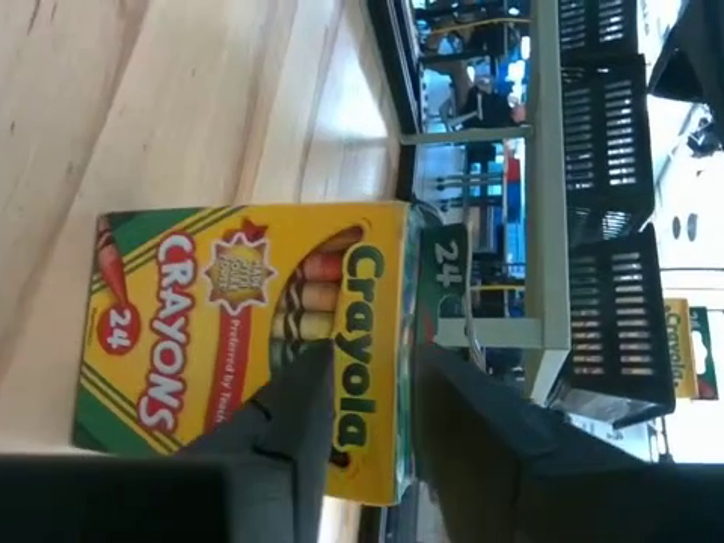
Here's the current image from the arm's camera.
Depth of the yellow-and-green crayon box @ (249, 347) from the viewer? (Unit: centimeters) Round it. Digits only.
13
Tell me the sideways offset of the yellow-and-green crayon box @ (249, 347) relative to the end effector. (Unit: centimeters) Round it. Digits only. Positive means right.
-3
